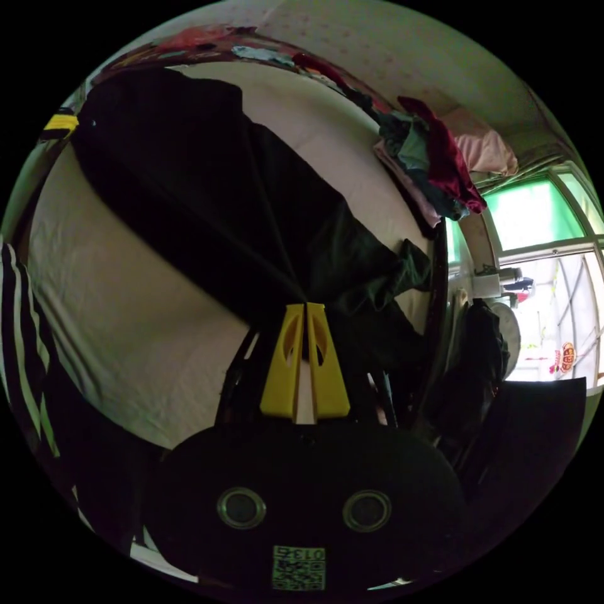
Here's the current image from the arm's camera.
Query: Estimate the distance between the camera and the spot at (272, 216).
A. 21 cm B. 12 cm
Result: A.
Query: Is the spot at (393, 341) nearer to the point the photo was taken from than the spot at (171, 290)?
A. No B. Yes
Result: A.
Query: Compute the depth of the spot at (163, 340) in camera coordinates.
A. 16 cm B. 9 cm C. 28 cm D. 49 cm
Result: A.
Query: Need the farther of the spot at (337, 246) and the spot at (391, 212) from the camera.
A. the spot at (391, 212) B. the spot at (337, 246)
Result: A.
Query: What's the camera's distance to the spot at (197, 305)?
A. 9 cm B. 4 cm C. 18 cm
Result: C.
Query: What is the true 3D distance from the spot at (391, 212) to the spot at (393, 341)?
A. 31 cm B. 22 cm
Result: A.
